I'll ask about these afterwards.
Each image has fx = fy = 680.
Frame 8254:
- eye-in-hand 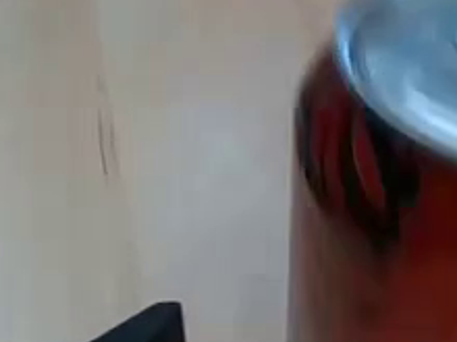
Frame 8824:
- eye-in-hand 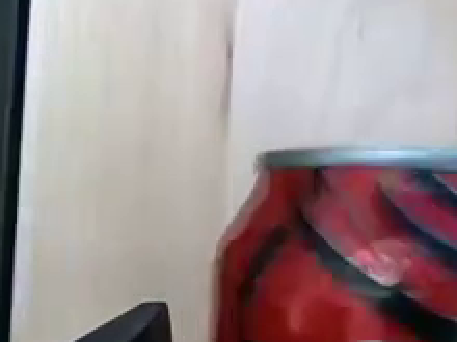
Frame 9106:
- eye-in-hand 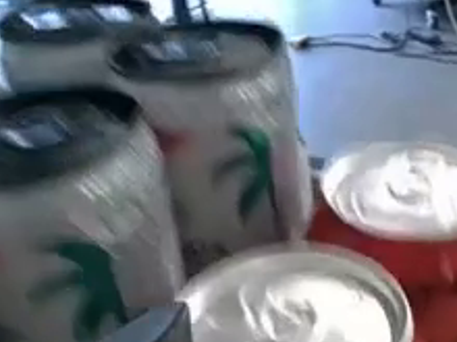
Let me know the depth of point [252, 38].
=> ~219 millimetres
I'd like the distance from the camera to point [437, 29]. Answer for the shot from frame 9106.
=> ~3465 millimetres
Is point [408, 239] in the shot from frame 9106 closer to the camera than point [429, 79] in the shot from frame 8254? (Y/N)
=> N
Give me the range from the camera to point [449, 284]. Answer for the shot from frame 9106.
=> ~173 millimetres
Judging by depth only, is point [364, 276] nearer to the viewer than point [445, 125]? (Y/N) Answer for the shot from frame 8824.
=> Y
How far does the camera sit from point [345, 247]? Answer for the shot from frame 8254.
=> ~110 millimetres
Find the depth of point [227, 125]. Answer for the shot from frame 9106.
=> ~198 millimetres
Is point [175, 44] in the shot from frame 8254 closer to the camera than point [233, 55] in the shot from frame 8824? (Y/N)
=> N
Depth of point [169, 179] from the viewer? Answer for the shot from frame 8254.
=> ~254 millimetres
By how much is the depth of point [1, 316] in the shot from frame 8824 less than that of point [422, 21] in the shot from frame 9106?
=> 3392 millimetres
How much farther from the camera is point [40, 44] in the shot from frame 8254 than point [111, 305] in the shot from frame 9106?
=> 140 millimetres
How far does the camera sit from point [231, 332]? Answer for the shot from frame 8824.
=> ~96 millimetres
